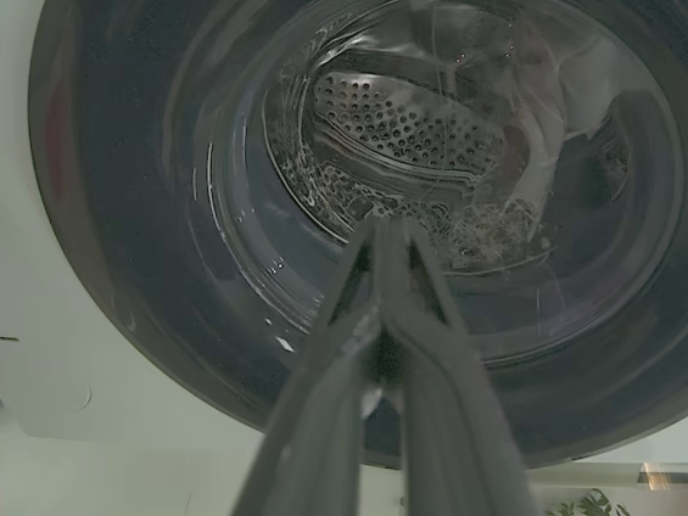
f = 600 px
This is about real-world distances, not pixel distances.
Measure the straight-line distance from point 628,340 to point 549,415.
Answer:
9.0 cm
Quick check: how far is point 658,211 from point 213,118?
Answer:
28.7 cm
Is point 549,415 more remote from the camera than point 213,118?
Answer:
Yes
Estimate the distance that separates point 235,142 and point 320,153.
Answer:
6.6 cm
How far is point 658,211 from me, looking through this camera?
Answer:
36.4 cm
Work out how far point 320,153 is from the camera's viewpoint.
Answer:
42.7 cm
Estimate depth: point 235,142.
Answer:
39.1 cm
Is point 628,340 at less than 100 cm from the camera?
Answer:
Yes
